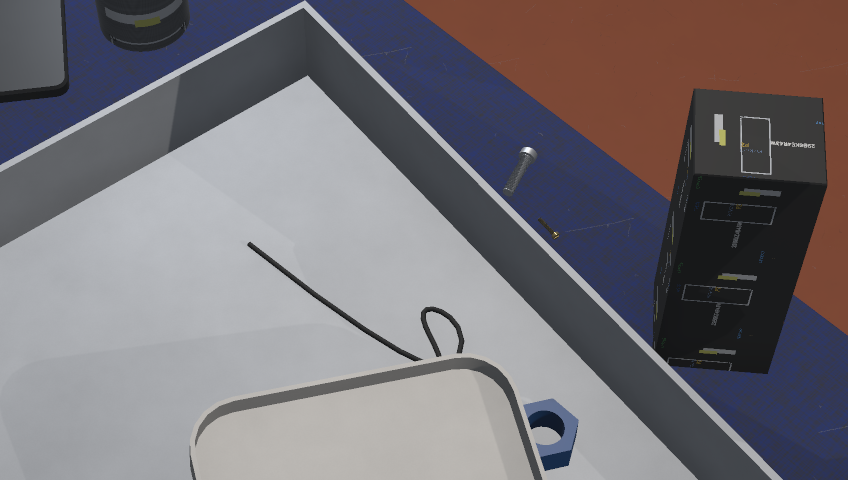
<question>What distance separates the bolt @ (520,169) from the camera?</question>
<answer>1.3 metres</answer>
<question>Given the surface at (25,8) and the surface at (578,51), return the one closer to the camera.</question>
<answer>the surface at (25,8)</answer>
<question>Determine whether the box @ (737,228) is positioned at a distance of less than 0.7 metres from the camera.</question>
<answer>no</answer>
